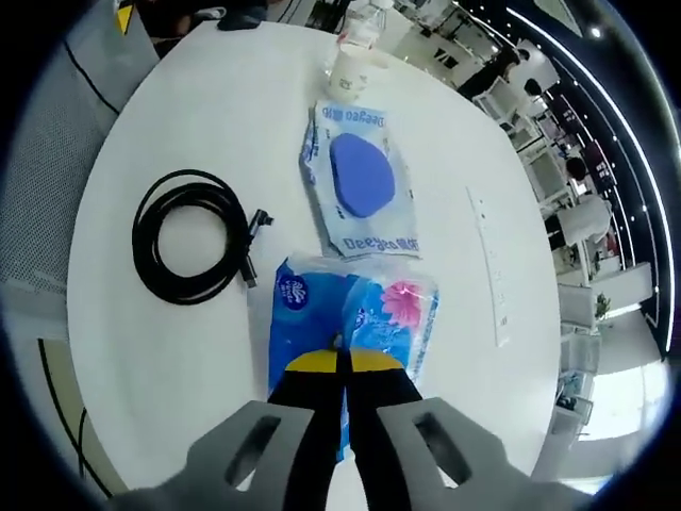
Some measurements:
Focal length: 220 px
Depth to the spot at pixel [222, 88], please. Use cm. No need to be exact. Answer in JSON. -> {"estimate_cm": 21}
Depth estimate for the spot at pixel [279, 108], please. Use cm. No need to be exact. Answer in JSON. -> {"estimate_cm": 24}
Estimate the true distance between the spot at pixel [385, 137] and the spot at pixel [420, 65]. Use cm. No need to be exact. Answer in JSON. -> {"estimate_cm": 372}
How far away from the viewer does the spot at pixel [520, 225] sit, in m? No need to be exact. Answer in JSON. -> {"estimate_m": 0.46}
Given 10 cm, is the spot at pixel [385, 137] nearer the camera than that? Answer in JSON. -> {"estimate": false}
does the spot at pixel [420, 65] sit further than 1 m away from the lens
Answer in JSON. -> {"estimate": true}
